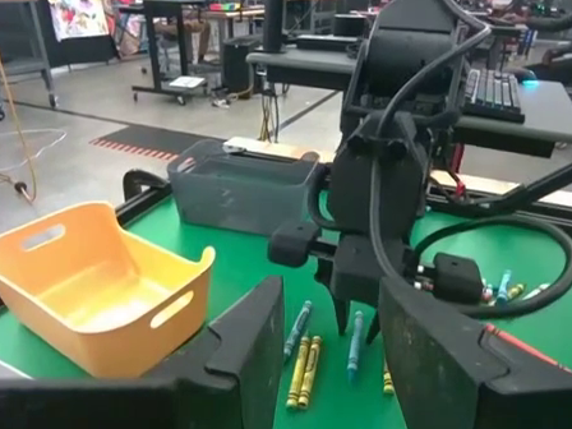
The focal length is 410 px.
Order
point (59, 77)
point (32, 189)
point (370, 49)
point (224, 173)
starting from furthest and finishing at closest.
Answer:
point (59, 77) → point (32, 189) → point (224, 173) → point (370, 49)

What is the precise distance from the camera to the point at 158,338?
1.155ft

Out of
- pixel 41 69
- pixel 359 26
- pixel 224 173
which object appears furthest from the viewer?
pixel 41 69

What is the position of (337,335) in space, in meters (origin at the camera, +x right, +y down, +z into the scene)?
(0.052, 0.121, 0.410)

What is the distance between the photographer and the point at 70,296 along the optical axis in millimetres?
448

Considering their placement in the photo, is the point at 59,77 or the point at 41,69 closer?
the point at 41,69

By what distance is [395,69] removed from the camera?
12.00 inches

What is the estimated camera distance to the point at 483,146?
885mm

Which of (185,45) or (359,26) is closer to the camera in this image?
(359,26)

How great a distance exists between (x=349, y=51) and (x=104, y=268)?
838mm

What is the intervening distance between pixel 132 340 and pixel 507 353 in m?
0.314

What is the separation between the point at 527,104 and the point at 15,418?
1.183m

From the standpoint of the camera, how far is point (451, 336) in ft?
0.232

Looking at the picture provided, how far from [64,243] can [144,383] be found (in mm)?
484

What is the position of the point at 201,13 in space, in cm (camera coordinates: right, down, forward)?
(-89.0, -211.0, 438.0)

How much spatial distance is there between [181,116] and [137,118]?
1.323ft

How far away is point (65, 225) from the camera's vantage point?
459 millimetres

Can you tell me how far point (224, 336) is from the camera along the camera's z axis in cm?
7.0

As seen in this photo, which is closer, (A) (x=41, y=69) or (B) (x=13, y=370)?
(B) (x=13, y=370)

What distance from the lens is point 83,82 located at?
4.922 metres

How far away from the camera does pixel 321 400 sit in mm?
345

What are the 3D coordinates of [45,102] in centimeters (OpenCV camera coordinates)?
(-245.5, -113.9, 427.0)

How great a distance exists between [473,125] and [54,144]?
326.8 centimetres
